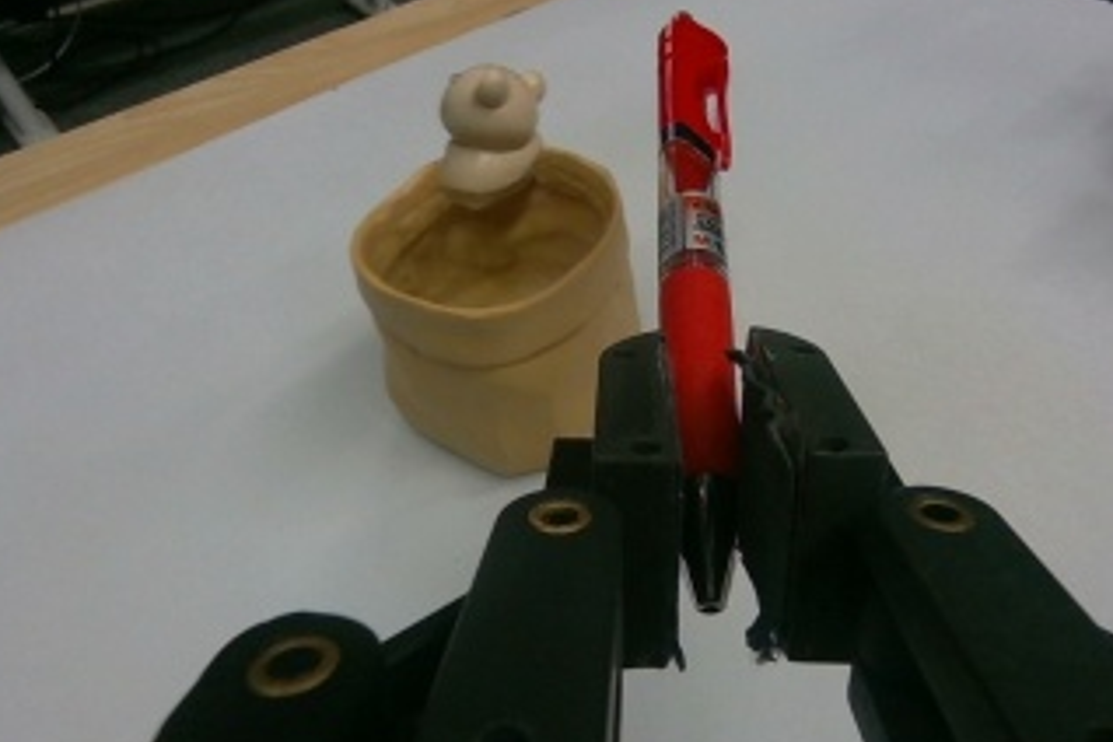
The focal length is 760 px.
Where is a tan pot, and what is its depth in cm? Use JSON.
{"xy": [495, 285], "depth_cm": 27.3}
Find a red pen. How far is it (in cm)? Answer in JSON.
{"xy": [691, 47], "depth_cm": 16.3}
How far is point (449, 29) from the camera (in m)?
0.49
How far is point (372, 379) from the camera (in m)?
0.28
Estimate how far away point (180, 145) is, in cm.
40.2
